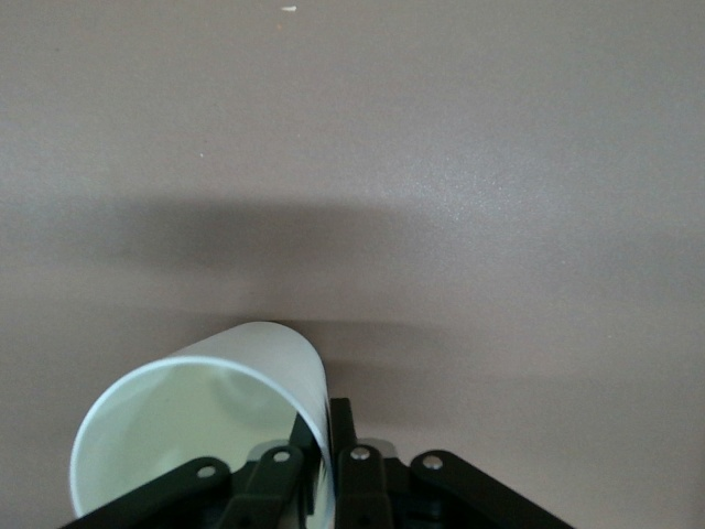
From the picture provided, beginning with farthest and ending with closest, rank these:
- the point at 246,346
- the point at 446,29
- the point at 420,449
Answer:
the point at 420,449
the point at 446,29
the point at 246,346

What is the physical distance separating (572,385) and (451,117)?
0.13 meters

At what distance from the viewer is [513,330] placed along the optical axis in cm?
19.2

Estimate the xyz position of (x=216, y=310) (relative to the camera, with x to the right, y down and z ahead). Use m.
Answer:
(-0.063, 0.020, 0.195)

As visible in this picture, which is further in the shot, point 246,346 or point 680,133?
point 680,133

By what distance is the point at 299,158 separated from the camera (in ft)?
0.61

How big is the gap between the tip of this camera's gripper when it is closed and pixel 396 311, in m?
0.06

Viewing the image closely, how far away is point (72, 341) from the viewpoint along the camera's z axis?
198mm

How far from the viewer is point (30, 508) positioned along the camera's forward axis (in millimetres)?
208

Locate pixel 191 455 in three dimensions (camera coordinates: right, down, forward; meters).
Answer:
(-0.067, 0.077, 0.172)

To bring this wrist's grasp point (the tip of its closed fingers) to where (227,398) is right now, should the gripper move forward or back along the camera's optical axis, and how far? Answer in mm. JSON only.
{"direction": "forward", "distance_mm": 38}

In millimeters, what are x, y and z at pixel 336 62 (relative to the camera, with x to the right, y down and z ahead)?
(-8, -87, 182)

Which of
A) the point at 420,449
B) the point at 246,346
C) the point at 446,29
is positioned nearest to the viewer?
the point at 246,346

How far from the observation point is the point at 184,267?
193 millimetres

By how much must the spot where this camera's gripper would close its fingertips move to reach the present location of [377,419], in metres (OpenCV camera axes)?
(0.021, 0.012, 0.035)

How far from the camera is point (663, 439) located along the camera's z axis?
196 mm

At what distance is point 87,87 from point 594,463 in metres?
0.29

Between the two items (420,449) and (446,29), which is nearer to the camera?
(446,29)

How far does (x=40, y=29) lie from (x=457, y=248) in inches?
8.08

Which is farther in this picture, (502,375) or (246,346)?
(502,375)

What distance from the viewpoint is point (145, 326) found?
197 mm

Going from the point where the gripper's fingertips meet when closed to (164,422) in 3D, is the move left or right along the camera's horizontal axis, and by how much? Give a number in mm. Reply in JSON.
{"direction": "left", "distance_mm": 64}

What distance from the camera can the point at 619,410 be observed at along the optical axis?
195mm

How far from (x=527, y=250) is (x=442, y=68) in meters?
0.09

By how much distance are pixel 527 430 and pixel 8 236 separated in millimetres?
256

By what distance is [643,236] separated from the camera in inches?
7.33

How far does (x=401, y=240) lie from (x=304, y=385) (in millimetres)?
78
